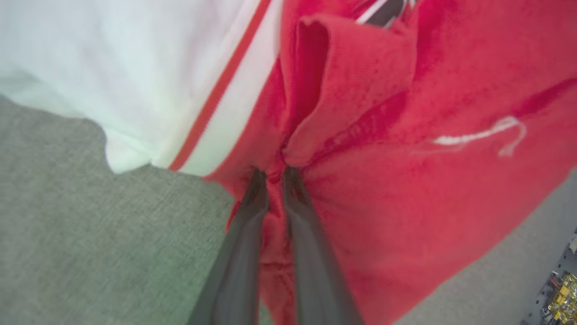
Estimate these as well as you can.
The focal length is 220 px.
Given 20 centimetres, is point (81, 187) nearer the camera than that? yes
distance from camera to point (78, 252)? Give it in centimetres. ~8.8 centimetres
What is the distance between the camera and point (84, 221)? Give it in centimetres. ~8.7 centimetres
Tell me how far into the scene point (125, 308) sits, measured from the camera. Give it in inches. ~3.4 inches
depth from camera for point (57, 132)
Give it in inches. ~3.3 inches
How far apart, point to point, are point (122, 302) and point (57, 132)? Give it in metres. ~0.074 metres
